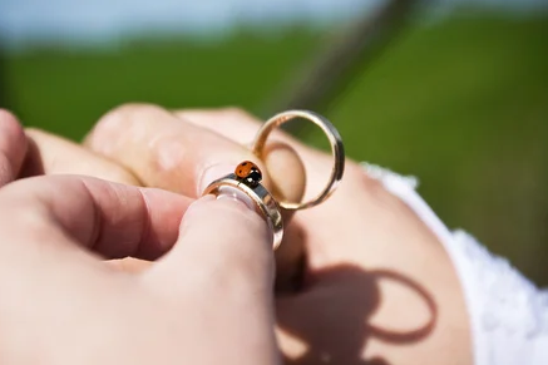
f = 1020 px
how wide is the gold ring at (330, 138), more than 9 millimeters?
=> Yep
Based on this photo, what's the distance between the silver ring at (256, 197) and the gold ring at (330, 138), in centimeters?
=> Approximately 3.2 centimeters
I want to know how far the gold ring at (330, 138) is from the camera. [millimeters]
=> Approximately 225 millimeters
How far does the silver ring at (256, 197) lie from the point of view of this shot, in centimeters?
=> Approximately 20.1 centimeters
